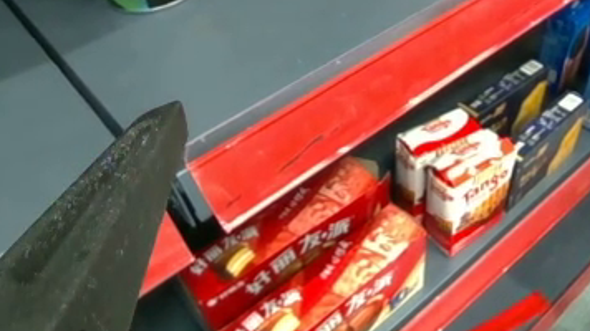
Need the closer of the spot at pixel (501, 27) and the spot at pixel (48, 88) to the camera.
spot at pixel (48, 88)
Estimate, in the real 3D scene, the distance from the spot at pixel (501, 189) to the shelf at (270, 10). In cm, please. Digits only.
41.3
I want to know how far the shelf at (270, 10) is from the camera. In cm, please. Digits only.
34.0
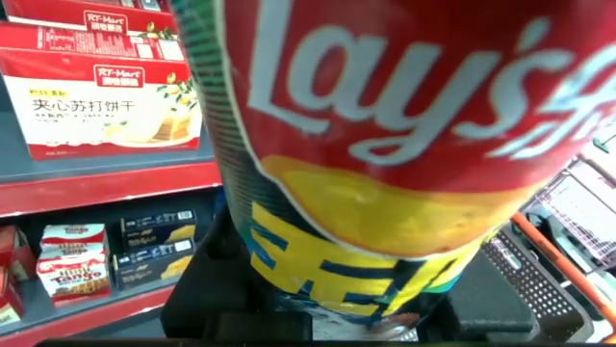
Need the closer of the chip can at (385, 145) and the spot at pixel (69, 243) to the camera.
chip can at (385, 145)
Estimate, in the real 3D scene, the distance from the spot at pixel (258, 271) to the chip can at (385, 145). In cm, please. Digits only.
4.6
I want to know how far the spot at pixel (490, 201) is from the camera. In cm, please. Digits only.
5.0
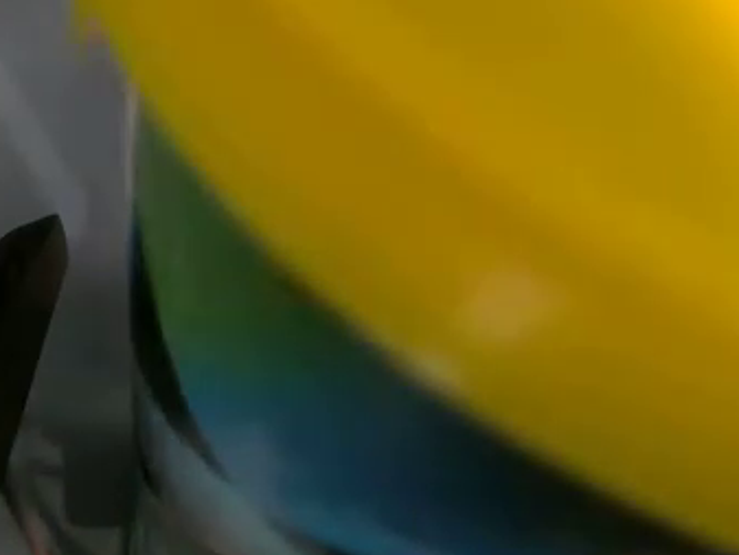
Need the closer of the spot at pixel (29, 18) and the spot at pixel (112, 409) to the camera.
spot at pixel (112, 409)
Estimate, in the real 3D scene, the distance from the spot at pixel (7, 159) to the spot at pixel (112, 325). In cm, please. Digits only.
6.7
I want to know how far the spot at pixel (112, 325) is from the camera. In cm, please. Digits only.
21.3
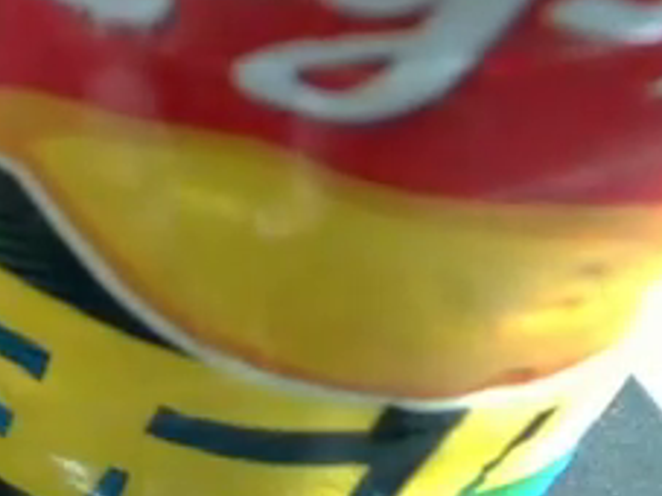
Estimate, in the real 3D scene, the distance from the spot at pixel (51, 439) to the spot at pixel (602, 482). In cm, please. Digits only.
4.7
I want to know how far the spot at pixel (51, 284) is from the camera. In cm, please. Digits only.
5.6
